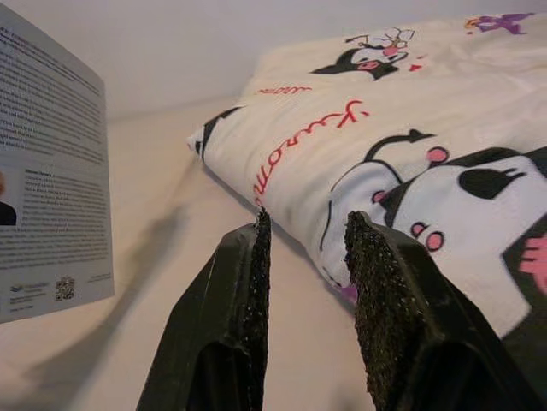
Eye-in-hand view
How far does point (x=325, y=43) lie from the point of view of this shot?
78.5 centimeters from the camera.
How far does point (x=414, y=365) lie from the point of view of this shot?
6.3 centimeters from the camera.
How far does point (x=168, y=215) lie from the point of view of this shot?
44.2 centimeters from the camera.
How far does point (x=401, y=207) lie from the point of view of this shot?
19.7 centimeters from the camera.
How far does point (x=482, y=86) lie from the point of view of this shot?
27.9 centimeters from the camera.
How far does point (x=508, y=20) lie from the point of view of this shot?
64.5 centimeters from the camera.
